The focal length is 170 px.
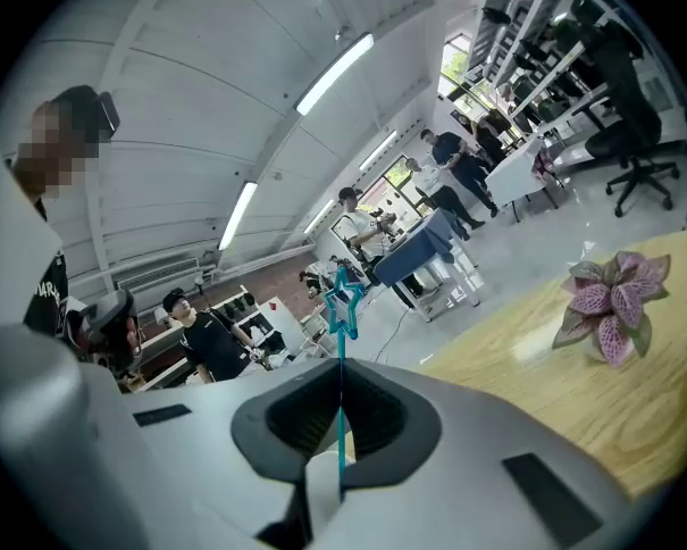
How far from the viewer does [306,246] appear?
16.349ft

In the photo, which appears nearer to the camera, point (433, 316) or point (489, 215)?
point (433, 316)

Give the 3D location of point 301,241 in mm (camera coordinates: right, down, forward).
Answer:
(-1296, -1033, 5119)

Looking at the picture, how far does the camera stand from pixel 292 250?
4715 mm

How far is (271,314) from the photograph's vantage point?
2892 mm

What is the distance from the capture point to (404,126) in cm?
356.8

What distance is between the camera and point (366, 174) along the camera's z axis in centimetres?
454.6

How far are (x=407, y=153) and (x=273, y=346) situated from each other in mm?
5739

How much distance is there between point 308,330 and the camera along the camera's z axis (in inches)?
130.98

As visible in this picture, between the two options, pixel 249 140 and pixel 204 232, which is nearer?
pixel 249 140

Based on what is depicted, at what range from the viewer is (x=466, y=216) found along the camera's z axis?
244.4 centimetres

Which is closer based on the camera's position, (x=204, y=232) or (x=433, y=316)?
(x=433, y=316)

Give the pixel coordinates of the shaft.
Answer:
(342, 347)

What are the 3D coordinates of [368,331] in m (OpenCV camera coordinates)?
(0.394, 0.889, 2.608)

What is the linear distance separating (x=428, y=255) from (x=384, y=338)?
1.26m

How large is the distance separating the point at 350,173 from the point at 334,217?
1.30 m

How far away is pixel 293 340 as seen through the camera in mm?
2488

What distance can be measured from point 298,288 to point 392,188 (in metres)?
3.91
